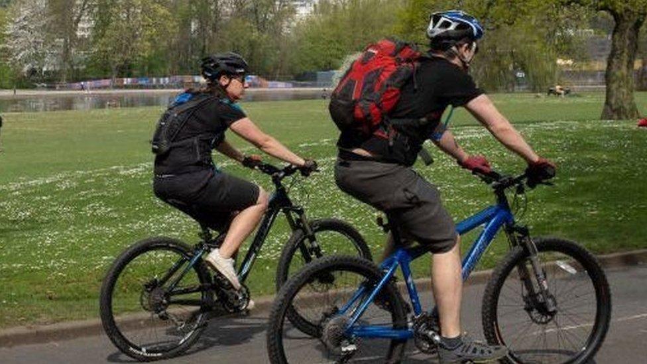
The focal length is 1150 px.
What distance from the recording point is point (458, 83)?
569 centimetres

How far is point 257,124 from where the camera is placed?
4525 cm

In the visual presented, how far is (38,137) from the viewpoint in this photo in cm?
4184

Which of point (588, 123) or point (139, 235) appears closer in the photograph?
point (139, 235)

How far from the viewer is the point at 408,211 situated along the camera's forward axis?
579 centimetres

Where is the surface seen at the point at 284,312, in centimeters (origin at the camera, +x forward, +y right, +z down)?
(549, -19, 62)

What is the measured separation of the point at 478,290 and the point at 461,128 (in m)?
19.4

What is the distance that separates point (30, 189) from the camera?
64.3 feet

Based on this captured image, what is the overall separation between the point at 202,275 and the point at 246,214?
0.47 meters

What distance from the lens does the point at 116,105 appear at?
7681 cm

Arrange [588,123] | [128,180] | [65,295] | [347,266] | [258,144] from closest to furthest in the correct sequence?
[347,266] → [258,144] → [65,295] → [128,180] → [588,123]

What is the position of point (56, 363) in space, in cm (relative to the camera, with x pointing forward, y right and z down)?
(705, -163, 111)

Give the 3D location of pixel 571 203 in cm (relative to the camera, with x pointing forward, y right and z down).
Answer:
(1401, 301, 26)

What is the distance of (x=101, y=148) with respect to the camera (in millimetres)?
34312

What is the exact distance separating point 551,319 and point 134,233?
7.08 metres

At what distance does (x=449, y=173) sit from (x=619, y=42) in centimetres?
1927

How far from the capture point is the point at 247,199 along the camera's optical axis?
23.2 feet

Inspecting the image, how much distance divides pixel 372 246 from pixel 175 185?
13.9 ft

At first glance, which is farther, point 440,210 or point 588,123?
point 588,123

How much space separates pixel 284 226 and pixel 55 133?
116 ft

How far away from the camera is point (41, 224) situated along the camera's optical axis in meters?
14.4

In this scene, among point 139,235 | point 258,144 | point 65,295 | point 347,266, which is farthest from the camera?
point 139,235

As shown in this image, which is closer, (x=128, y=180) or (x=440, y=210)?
(x=440, y=210)
